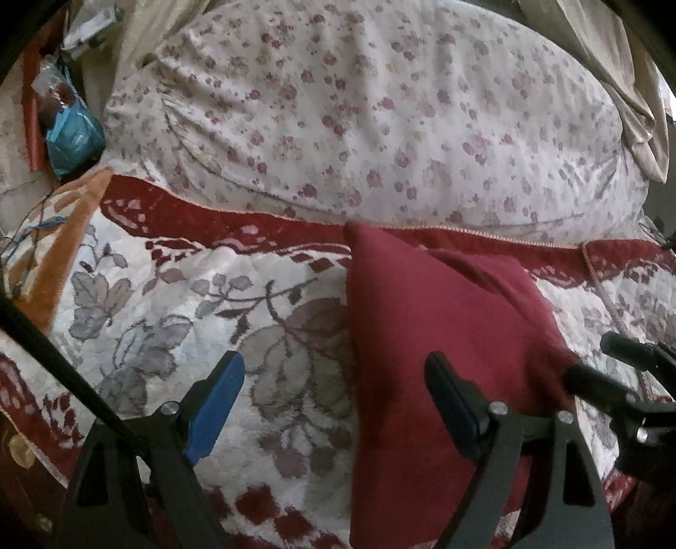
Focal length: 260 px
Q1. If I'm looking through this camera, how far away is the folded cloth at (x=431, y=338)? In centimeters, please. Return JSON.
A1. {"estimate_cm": 15.4}

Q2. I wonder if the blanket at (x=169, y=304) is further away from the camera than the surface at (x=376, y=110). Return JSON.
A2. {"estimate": false}

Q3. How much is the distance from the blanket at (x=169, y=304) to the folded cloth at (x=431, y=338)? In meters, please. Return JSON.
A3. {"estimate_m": 0.277}

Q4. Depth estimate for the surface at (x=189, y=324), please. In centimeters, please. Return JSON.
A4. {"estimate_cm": 23.8}

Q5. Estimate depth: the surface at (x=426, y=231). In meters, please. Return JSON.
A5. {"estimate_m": 0.415}

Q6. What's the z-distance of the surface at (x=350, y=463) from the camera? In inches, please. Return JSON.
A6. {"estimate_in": 6.1}

